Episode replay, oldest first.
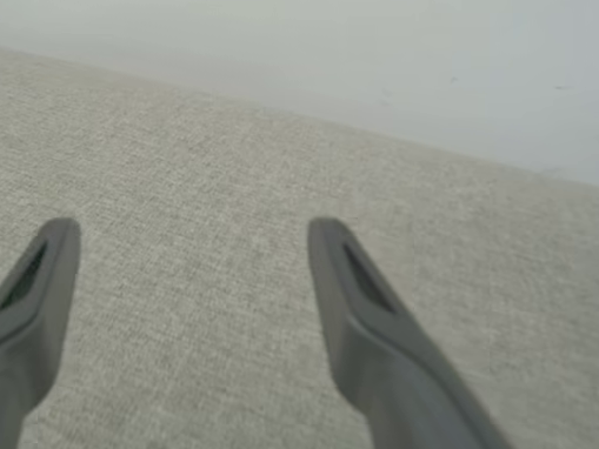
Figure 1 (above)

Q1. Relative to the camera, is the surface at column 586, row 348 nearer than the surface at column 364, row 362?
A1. no

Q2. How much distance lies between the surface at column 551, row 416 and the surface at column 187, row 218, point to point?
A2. about 0.124 meters

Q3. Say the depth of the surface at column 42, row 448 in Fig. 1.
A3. about 0.129 meters

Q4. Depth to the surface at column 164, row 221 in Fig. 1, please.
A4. about 0.201 meters

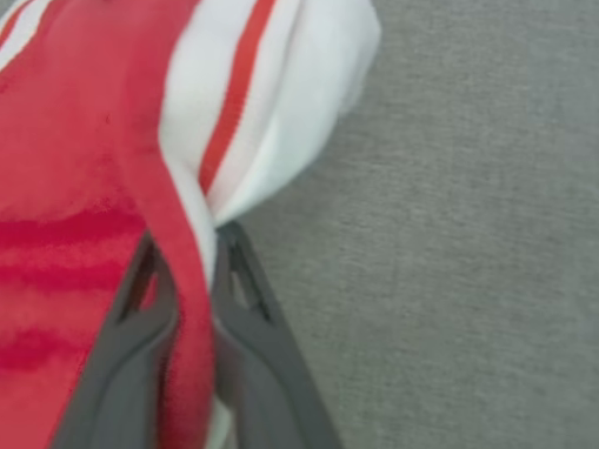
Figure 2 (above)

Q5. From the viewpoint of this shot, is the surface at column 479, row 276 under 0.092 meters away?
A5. no

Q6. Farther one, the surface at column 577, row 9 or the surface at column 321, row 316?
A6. the surface at column 577, row 9

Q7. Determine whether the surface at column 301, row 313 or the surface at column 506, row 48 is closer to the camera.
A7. the surface at column 301, row 313

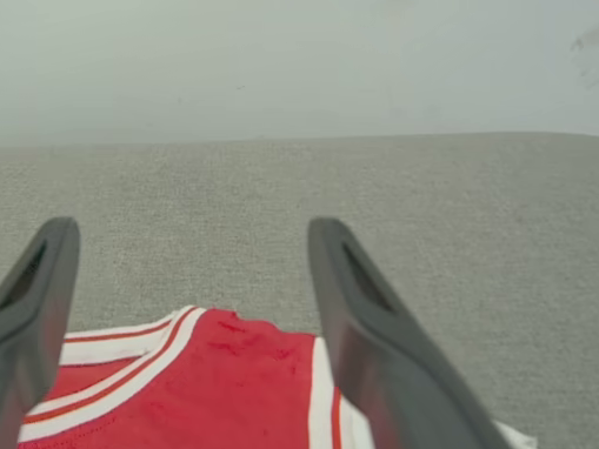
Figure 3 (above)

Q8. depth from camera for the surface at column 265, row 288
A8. about 0.328 meters

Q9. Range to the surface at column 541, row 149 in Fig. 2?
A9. about 0.216 meters

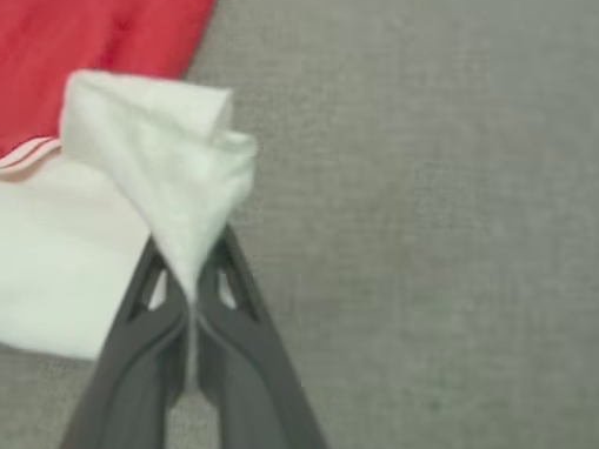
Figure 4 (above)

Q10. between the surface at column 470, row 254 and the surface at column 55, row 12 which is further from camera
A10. the surface at column 55, row 12

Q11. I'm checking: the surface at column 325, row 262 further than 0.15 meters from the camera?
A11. yes

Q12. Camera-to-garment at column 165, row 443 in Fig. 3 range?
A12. about 0.232 meters

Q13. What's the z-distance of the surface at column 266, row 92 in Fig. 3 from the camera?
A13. about 0.652 meters

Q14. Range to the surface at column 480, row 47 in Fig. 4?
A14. about 0.281 meters

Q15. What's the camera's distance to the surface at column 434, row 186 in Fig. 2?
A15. about 0.206 meters

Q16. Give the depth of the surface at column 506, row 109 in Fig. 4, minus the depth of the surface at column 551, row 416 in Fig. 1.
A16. 0.093 meters

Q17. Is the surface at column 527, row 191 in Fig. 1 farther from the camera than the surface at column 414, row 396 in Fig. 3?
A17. yes

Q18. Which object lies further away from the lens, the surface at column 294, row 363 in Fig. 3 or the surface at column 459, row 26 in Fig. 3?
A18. the surface at column 459, row 26 in Fig. 3

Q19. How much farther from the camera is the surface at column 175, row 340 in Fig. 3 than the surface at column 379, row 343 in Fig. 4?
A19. 0.083 meters

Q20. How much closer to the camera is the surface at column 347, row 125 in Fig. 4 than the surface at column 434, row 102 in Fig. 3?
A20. 0.431 meters

